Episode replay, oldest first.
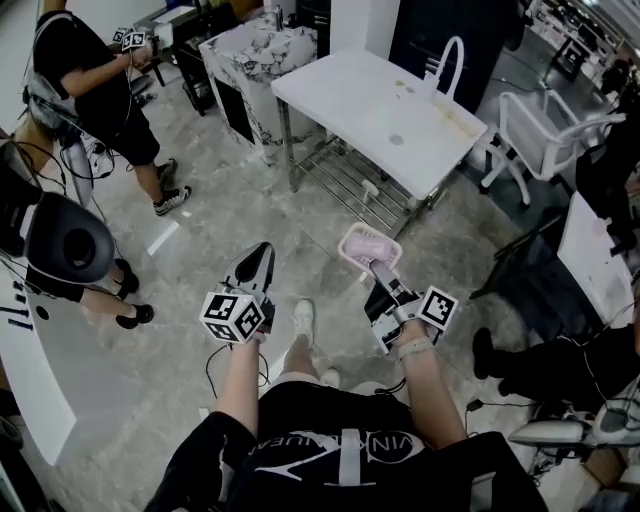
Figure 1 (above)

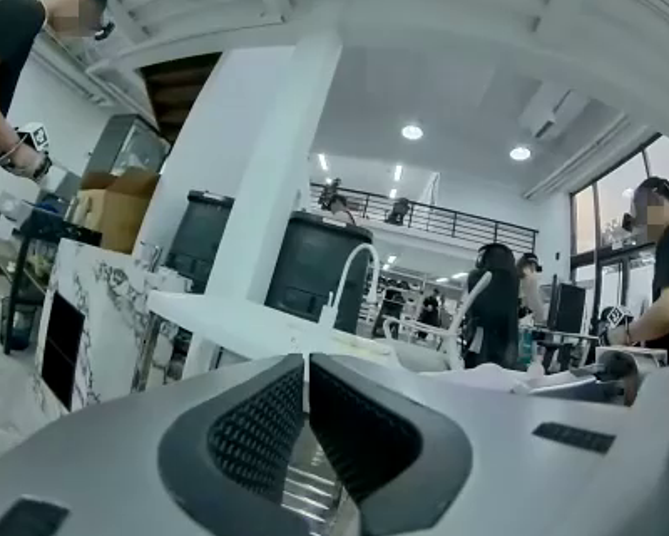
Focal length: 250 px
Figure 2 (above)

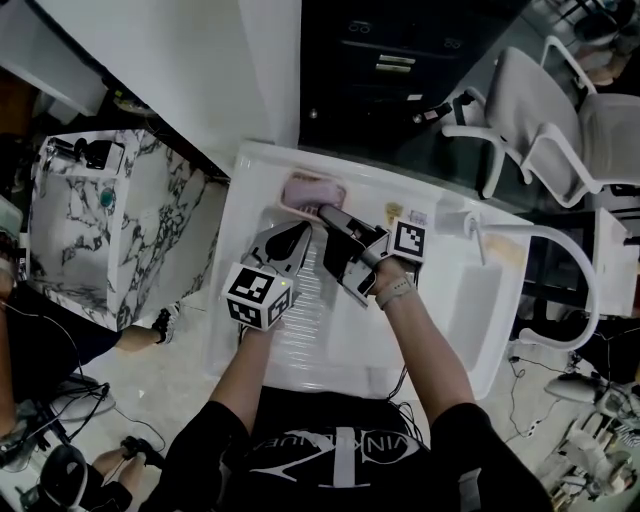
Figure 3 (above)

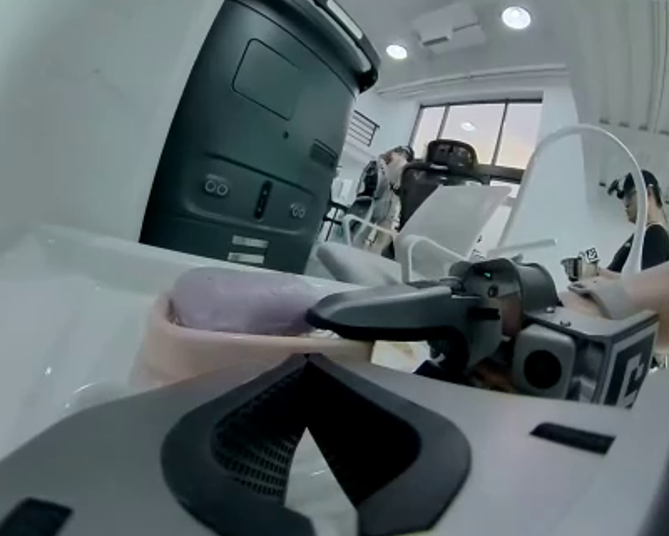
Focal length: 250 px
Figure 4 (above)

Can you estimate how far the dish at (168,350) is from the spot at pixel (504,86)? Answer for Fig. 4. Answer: Approx. 7.09 m
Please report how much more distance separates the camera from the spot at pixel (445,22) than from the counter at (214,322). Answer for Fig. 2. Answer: Approx. 0.56 m
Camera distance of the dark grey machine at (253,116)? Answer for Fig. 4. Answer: Approx. 0.43 m
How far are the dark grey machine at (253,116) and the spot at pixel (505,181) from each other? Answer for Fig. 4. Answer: Approx. 5.81 m
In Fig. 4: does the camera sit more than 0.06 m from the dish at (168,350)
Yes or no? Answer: Yes
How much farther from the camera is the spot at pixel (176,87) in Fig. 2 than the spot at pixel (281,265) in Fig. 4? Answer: 1.56 m
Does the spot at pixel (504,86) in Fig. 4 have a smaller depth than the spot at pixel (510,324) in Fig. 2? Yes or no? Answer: No
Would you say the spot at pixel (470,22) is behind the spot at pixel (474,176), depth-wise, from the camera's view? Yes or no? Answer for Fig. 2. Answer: No
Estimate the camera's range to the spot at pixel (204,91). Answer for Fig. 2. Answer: Approx. 1.59 m
